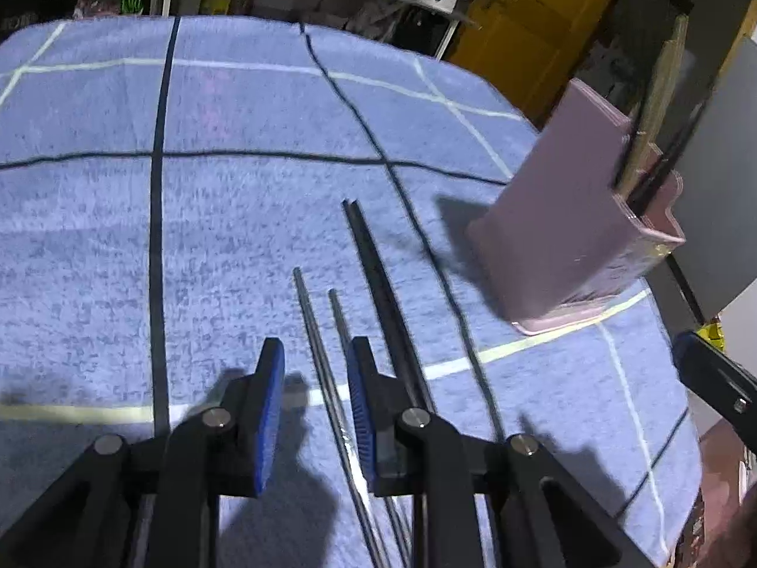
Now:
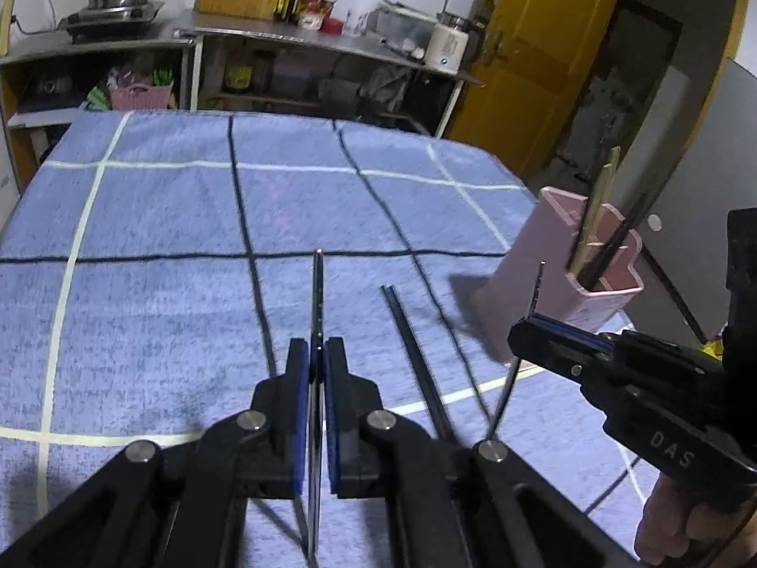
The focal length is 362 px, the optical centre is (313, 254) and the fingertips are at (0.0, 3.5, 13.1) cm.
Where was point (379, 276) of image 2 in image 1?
[339, 187]
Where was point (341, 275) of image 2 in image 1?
[282, 182]
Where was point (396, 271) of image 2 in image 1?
[364, 183]
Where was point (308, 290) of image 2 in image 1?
[230, 200]
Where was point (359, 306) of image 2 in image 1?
[304, 225]
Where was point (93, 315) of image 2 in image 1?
out of view
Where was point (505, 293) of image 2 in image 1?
[513, 225]
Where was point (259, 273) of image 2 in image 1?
[163, 175]
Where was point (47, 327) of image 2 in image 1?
out of view
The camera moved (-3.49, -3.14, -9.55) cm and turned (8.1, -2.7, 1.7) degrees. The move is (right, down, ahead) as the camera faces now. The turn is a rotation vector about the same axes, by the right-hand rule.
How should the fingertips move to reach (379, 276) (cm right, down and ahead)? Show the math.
Same point in image 1: (339, 187)
Lens distortion: small
With the camera's turn undone = (339, 187) rotated by (-8.1, 2.7, -1.7) degrees = (354, 238)
Shift in y = 238 - 276 = -38 px
Pixels from centre = 238 - 254 = -16 px
Depth = (focal length × move down - pixels from centre × move ahead) / shift = (362 × (-3.14) - (-16) × (-9.55)) / (-38) = (-1136.68 - 152.8) / (-38) = -1289.48 / (-38) = 33.9 cm
Right of the camera = (x - centre x) × depth / focal length = (379 - 313) × 33.9 / 362 = 6.2 cm
Down from the camera = (y - centre y) × depth / focal length = (276 - 254) × 33.9 / 362 = 2.1 cm
Offset = (right, down, depth) - fingertips = (6.2, 2.1, 33.9) - (0.0, 3.5, 13.1) = (6.2, -1.4, 20.8) cm
Would closing now pinch that exact spot? no
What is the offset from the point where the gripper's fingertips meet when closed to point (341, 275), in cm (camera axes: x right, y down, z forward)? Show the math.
Same point in image 1: (282, 182)
Lens distortion: small
With the camera's turn undone = (282, 182) rotated by (-8.1, 2.7, -1.7) degrees = (298, 235)
Shift in x = 298 - 341 = -43 px
Pixels from centre = 298 - 313 = -15 px
Depth = (focal length × move right - pixels from centre × move ahead) / shift = (362 × (-3.49) - (-15) × (-9.55)) / (-43) = (-1263.38 - 143.25) / (-43) = -1406.63 / (-43) = 32.7 cm
Right of the camera = (x - centre x) × depth / focal length = (341 - 313) × 32.7 / 362 = 2.5 cm
Down from the camera = (y - centre y) × depth / focal length = (275 - 254) × 32.7 / 362 = 1.9 cm
Offset = (right, down, depth) - fingertips = (2.5, 1.9, 32.7) - (0.0, 3.5, 13.1) = (2.5, -1.6, 19.6) cm
Would closing now pinch that exact spot? no
